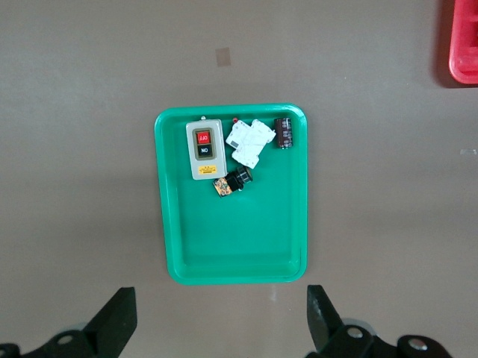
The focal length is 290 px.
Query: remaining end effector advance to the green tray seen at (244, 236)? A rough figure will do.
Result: The green tray seen at (244, 236): 39 centimetres.
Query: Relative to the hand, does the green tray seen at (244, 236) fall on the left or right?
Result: right
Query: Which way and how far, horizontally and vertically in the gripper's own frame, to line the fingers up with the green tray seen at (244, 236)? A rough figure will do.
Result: Move the gripper 2 centimetres right and 8 centimetres down.
